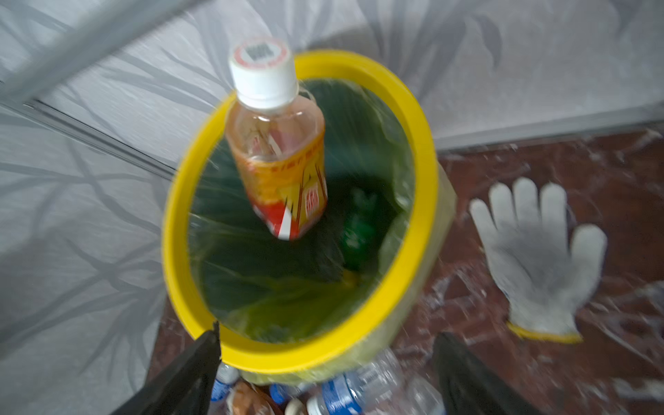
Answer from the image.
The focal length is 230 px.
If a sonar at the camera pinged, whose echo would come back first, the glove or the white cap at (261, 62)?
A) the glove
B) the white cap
B)
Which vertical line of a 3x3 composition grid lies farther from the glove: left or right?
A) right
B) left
B)
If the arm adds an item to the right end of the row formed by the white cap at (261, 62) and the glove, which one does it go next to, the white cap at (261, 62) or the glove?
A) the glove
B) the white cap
A)
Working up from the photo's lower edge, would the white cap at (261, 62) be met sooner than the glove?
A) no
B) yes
A)
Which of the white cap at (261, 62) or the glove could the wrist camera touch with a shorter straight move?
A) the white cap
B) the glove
A)
